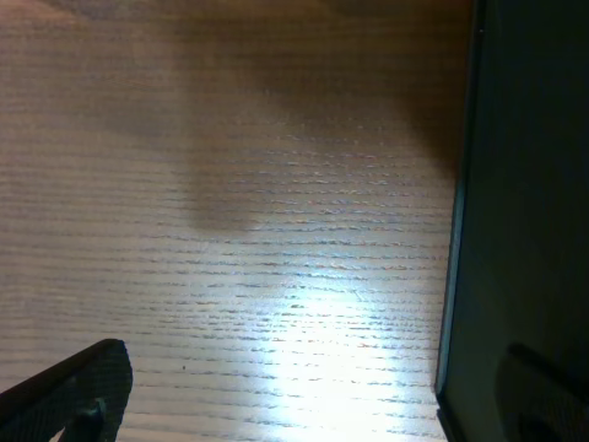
- the spot at pixel <362, 259> z distance from camera: 15.4 cm.
- the spot at pixel <247, 310>/the spot at pixel <541, 116> farther from lens: The spot at pixel <247, 310>.
- lens-to-spot at pixel <517, 387> distance: 8.3 cm.
- camera depth of the spot at pixel <497, 127>: 11.5 cm.
- point-to-point distance the spot at pixel <247, 310>–the spot at pixel <400, 392>: 7.6 cm.
- the spot at pixel <400, 392> camera distance: 17.0 cm.
- the spot at pixel <376, 20> depth value: 13.2 cm.
